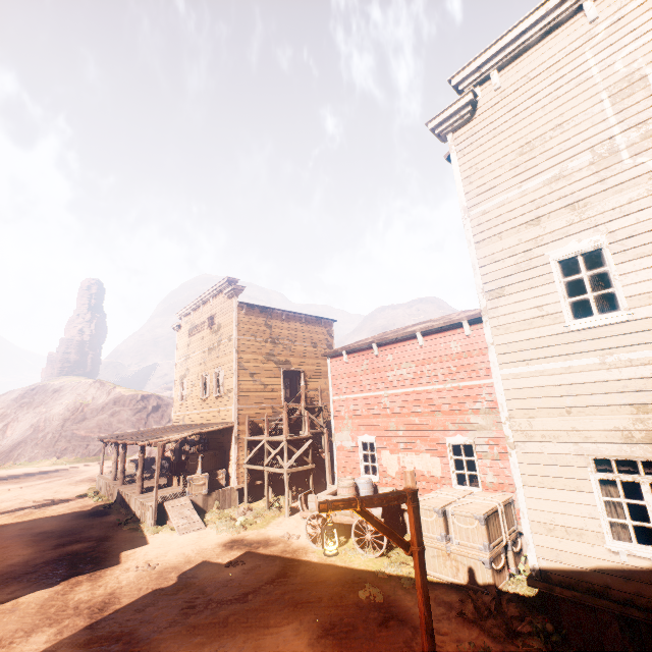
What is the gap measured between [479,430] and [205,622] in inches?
345

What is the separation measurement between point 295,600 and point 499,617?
15.0 ft

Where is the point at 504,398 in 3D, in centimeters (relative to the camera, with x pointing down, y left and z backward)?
(159, -391, -712)

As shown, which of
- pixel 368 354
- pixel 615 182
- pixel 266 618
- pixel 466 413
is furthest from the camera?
pixel 368 354

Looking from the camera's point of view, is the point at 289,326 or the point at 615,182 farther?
the point at 289,326

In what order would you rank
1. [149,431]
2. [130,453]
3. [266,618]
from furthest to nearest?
[130,453]
[149,431]
[266,618]

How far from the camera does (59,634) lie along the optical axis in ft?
24.0

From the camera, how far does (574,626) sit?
19.5 feet

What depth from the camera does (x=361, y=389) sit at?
1401 cm

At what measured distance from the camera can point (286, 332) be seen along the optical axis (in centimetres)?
2164

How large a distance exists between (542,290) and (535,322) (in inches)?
26.7

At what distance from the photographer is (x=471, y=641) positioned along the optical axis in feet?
20.2

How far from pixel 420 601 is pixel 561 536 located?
3.22 meters

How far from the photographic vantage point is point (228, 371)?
19078 millimetres

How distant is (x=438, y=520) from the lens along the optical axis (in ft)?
28.6

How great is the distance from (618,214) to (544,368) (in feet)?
10.4

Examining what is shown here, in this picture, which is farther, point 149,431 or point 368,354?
point 149,431

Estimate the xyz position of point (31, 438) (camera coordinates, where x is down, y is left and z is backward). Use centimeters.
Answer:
(1701, 4456, -4925)

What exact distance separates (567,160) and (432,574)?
1044cm

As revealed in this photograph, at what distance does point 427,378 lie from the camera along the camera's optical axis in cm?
1178

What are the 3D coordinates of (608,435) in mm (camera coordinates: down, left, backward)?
(1957, -5051, -5824)

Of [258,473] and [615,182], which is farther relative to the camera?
[258,473]

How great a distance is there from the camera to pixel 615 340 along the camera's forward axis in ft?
19.4
